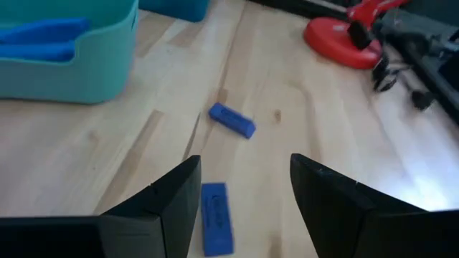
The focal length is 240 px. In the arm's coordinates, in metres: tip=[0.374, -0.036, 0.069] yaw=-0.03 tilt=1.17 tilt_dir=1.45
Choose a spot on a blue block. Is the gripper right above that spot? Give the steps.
Blue block: pixel (214, 216)
Going straight down, the gripper lands at: (220, 229)
Error right in the image ≈ -0.004 m
Error up in the image ≈ 0.008 m
Image right, in the arm's axes = (cos(yaw), sin(yaw)) = (cos(-0.03), sin(-0.03)) = (1.000, -0.030)
Image up, in the arm's axes = (-sin(yaw), cos(yaw)) = (0.030, 1.000)
Move = error right * image right + error up * image up = -0.004 * (1.000, -0.030) + 0.008 * (0.030, 1.000) = (-0.004, 0.008) m
Goal = tip + move = (0.374, -0.036) + (-0.004, 0.008) = (0.370, -0.028) m
Distance to move = sqrt((-0.004)^2 + 0.008^2) = 0.009 m
Lined up (within 0.02 m)? 0.009 < 0.02, so yes
